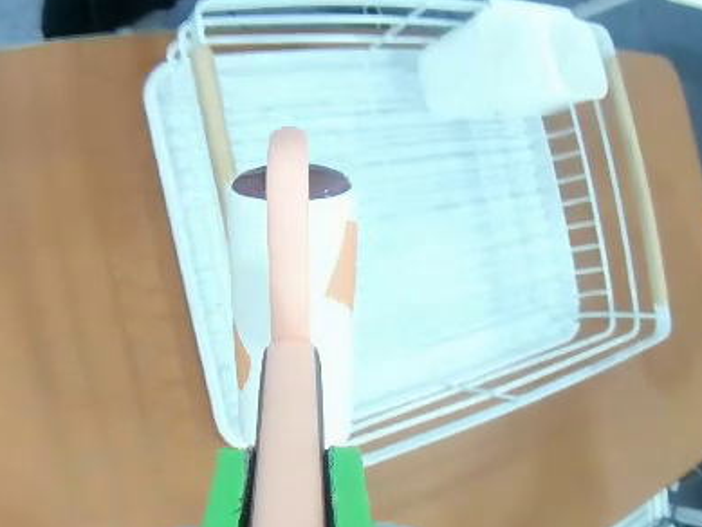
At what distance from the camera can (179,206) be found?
1.535ft

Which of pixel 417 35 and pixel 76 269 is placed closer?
pixel 76 269

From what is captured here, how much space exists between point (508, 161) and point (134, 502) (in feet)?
1.599

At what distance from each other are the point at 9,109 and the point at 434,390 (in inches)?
17.15

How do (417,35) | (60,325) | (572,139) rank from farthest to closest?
(572,139), (417,35), (60,325)

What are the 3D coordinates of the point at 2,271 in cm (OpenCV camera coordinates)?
(-24.7, 0.3, 42.0)

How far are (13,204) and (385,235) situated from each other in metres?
0.315

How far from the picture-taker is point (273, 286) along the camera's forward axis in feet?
0.524

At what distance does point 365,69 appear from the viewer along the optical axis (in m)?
0.588

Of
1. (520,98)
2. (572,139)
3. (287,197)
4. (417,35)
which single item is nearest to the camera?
(287,197)

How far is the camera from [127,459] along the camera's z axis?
17.83 inches

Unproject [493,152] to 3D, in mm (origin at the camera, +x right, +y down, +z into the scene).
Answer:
(148, -115, 662)

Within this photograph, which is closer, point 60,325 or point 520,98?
point 60,325

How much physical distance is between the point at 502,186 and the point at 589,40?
0.181m

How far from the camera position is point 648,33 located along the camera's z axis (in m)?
2.390

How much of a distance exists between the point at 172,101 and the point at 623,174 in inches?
22.88

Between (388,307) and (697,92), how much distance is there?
2.622 metres

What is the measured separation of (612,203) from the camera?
30.48 inches

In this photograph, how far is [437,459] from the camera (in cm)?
59.8

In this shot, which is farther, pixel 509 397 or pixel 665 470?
pixel 665 470

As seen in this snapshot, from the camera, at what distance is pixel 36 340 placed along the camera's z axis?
1.406ft

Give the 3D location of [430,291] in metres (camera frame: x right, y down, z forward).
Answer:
(0.075, 0.026, 0.610)

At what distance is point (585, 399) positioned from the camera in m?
0.716
